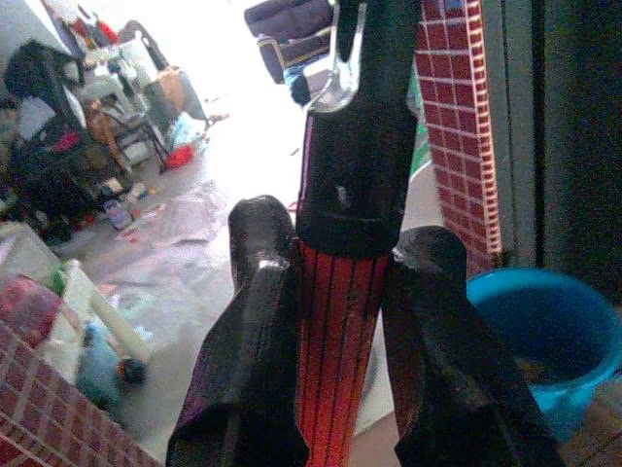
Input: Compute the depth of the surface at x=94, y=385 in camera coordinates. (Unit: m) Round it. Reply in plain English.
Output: The surface at x=94, y=385 appears at a camera distance of 1.06 m.
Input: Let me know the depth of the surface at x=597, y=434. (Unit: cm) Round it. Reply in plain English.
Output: Along the camera's viewing axis, the surface at x=597, y=434 is 72 cm out.
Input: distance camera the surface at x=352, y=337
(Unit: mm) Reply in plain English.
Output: From the viewpoint of this photo, the surface at x=352, y=337 is 93 mm away.
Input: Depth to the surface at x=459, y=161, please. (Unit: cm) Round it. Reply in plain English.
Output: The camera sees the surface at x=459, y=161 at a depth of 80 cm.
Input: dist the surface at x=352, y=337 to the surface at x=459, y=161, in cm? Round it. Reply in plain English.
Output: The segment joining the surface at x=352, y=337 and the surface at x=459, y=161 has a length of 78 cm.
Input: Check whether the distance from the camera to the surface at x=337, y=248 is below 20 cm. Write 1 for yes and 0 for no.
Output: 1
